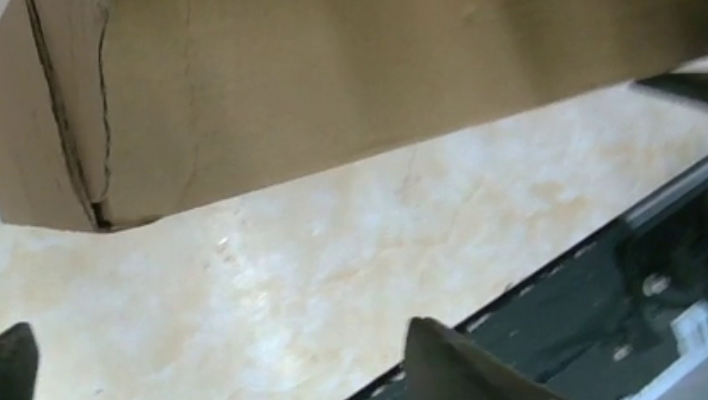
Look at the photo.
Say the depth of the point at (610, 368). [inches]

Depth: 20.8 inches.

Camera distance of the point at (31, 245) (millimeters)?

Somewhere near 326 millimeters.

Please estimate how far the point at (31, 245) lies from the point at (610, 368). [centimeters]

Just about 39.2 centimeters.

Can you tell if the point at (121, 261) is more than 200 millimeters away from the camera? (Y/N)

Y.

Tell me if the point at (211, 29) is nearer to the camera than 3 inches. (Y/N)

N.

